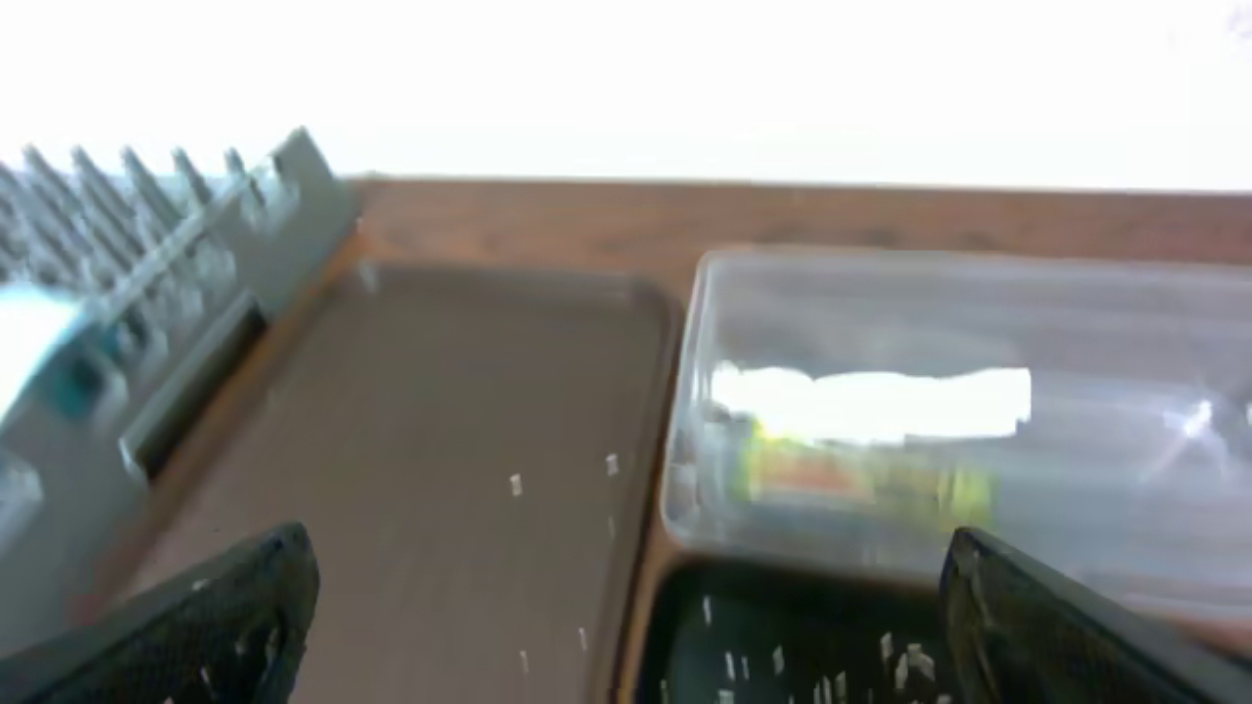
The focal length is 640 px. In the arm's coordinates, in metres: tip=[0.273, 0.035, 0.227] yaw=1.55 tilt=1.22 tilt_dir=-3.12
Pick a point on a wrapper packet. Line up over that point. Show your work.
Wrapper packet: at (859, 470)
Going straight down, the gripper lands: below the picture
Offset right in the picture ≈ 0.106 m
Offset up in the picture ≈ 0.157 m
Picture right, in the arm's axes = (cos(yaw), sin(yaw)) = (cos(1.55), sin(1.55)) = (0.021, 1.000)
Picture up, in the arm's axes = (-sin(yaw), cos(yaw)) = (-1.000, 0.021)
Move = offset right × picture right + offset up × picture up = 0.106 × (0.021, 1.000) + 0.157 × (-1.000, 0.021) = (-0.155, 0.109) m
Goal = tip + move = (0.273, 0.035) + (-0.155, 0.109) = (0.118, 0.144) m
Length of the move = √((-0.155)² + 0.109²) = 0.189 m
Lined up before the move (within 0.02 m)? 0.189 ≥ 0.02, so no
